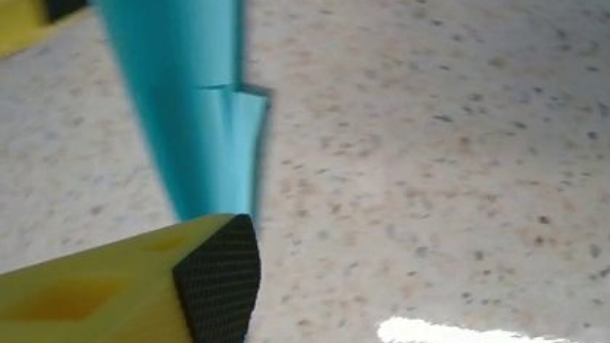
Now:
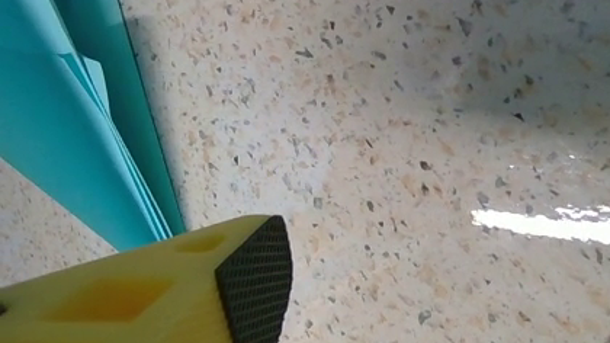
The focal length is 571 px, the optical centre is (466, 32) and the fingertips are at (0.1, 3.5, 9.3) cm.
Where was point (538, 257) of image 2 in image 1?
out of view
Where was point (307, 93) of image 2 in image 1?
[437, 152]
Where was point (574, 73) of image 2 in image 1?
out of view
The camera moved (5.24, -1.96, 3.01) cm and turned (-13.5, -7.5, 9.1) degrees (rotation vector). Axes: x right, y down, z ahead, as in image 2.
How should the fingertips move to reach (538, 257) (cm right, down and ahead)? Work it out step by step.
Same point in image 1: out of view, so can't triangulate
Estimated depth: about 10.8 cm
Right of the camera = (x - centre x) * depth / focal length = (538 - 466) * 10.8 / 571 = 1.4 cm
Down from the camera = (y - centre y) * depth / focal length = (257 - 32) * 10.8 / 571 = 4.3 cm
From the fingertips = (right, down, depth) - fingertips = (1.4, 4.3, 10.8) - (0.1, 3.5, 9.3) = (1.3, 0.8, 1.5) cm
Between the fingers? maybe
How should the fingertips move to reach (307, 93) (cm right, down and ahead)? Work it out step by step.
Same point in image 1: (437, 152)
Lens distortion: small
With the camera's turn undone = (437, 152) rotated by (13.5, 7.5, -9.1) degrees = (520, 13)
Parallax in x = 520 - 307 = 213 px
Pixels from centre = 520 - 466 = 54 px
Depth = (focal length * move right - pixels from centre * move ahead) / parallax = (571 * 5.24 - 54 * 3.01) / 213 = (2992.04 - 162.54) / 213 = 2829.5 / 213 = 13.3 cm
Right of the camera = (x - centre x) * depth / focal length = (307 - 466) * 13.3 / 571 = -3.7 cm
Down from the camera = (y - centre y) * depth / focal length = (93 - 32) * 13.3 / 571 = 1.4 cm
From the fingertips = (right, down, depth) - fingertips = (-3.7, 1.4, 13.3) - (0.1, 3.5, 9.3) = (-3.8, -2.1, 4.0) cm
Between the fingers? no
